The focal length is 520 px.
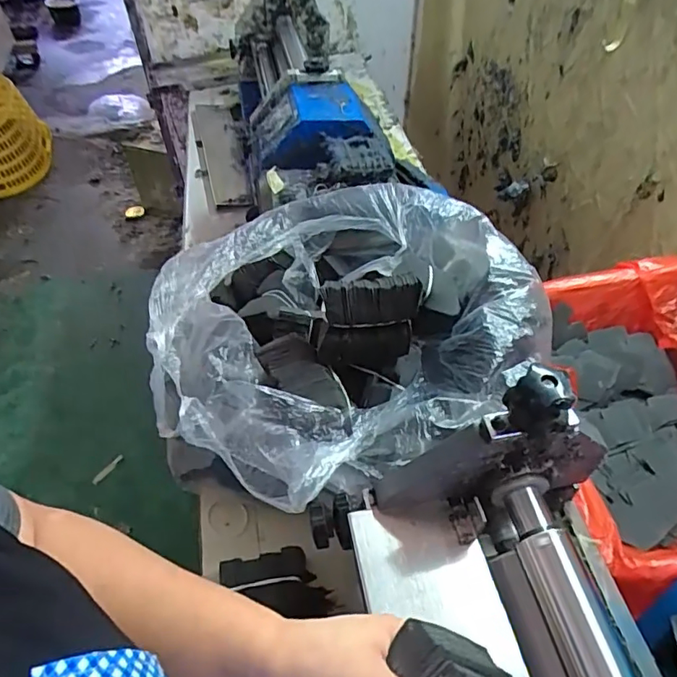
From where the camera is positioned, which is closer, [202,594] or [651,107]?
[202,594]

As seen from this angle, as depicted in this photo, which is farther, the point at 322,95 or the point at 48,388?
the point at 48,388

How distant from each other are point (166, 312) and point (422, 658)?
42.8 cm

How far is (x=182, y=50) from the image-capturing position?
1247 mm

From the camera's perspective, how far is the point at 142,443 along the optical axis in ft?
4.717

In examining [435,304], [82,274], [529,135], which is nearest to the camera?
[435,304]

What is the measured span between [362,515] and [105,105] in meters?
2.147

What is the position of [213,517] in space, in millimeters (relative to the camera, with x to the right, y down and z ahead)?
(-150, 214, 618)

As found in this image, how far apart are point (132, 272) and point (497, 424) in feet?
5.287

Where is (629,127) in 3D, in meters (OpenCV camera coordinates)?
(0.434, -0.314, 0.772)

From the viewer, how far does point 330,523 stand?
0.467 meters

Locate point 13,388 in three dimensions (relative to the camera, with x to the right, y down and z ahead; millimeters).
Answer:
(-939, 143, 1496)

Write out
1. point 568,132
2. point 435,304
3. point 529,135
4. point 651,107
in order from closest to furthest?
point 435,304
point 651,107
point 568,132
point 529,135

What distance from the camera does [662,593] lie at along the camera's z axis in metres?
0.467

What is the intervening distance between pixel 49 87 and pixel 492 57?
178.0 cm

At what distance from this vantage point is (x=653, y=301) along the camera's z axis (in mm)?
686

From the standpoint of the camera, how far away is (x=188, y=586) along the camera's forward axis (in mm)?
328

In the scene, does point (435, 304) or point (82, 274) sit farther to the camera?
point (82, 274)

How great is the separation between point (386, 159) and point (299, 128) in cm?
14.2

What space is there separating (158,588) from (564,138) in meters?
0.923

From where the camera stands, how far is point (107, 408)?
1489 millimetres

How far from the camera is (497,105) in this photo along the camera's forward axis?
1078mm

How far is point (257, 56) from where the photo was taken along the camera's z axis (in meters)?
1.095
